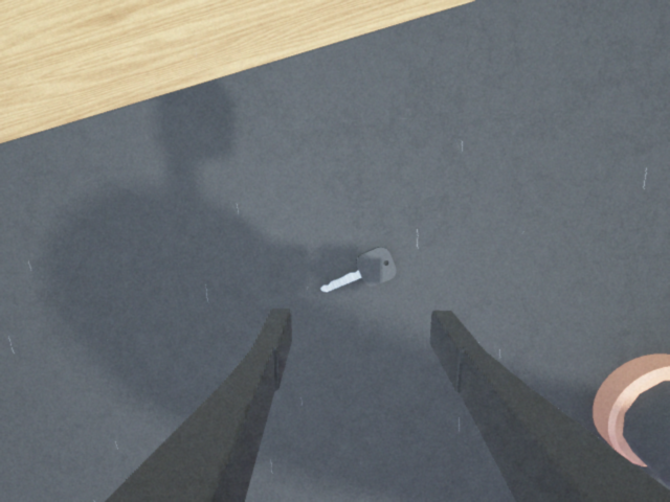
* **distance from camera to the key near (369, 269):** 263 millimeters
* **the spot at (355, 283) camera depth:** 269 millimeters
* **further back: the spot at (283, 485) or the spot at (609, 106):** The spot at (283, 485)
* **range to the spot at (418, 115):** 242 millimeters
* **straight-line distance the key near (369, 269) to the spot at (206, 315):** 129 millimeters
* **the spot at (404, 195) distance from viewpoint:** 254 millimeters
